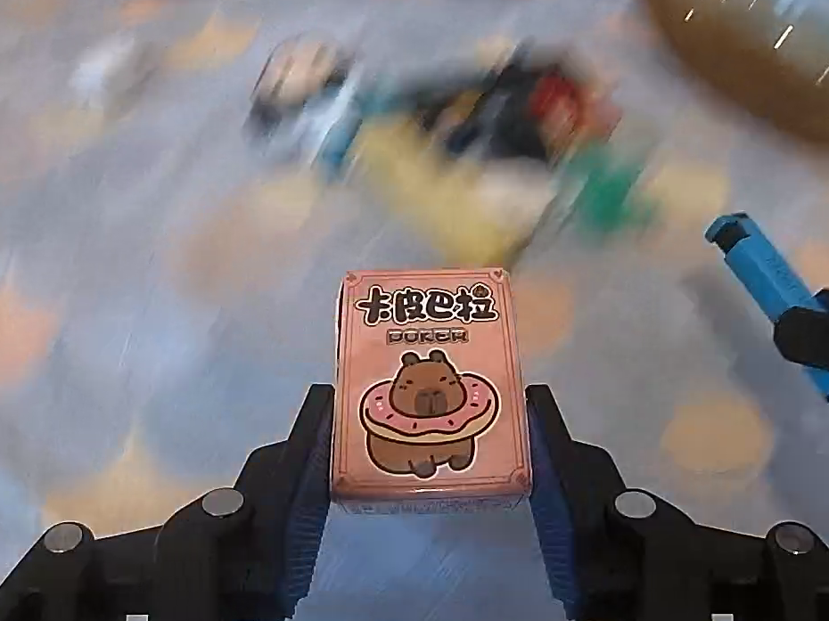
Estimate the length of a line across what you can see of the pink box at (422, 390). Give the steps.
Physical size ≈ 3.8 cm
Endpoints: (337, 393), (523, 388)
Apparent size = √((523 - 337)² + (393 - 388)²) = 186 px
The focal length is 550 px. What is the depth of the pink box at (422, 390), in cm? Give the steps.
Distance from the camera = focal length · physical size / apparent size = 550 · 3.8 / 186 = 11.2 cm
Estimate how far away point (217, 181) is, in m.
0.219
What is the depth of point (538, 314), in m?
0.196
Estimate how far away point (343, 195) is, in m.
0.224
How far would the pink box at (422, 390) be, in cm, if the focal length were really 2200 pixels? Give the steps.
Distance from the camera = focal length · physical size / apparent size = 2200 · 3.8 / 186 = 44.9 cm
